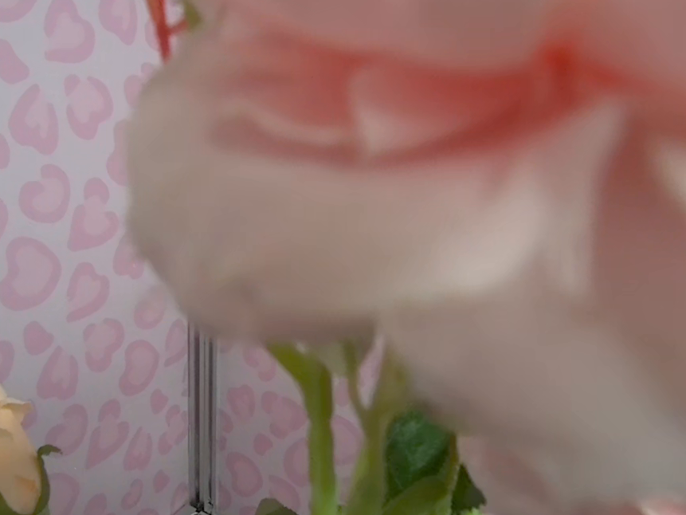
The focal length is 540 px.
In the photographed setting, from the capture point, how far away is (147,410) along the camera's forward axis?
0.74 m

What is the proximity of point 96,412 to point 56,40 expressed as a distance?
408 millimetres

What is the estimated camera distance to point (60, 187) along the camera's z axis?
1.880 feet

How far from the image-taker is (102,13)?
58.6 cm

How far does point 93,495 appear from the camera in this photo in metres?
0.67

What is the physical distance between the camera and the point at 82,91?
578 millimetres

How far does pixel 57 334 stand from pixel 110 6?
349mm

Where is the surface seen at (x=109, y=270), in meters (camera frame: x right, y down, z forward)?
(-0.286, 0.016, 0.644)

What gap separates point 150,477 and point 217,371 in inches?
6.63

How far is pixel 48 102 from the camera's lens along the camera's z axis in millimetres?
546

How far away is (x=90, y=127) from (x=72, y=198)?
0.08 m

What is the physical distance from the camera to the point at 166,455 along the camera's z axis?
30.85 inches

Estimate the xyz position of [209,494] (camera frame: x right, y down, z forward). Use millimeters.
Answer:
(-217, 359, 845)

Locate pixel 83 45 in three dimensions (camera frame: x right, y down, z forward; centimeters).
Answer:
(-28.0, -21.2, 57.3)

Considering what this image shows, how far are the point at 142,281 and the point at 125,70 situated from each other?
0.800ft

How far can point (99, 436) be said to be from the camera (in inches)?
26.32

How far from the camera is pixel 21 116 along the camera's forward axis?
52.6 centimetres
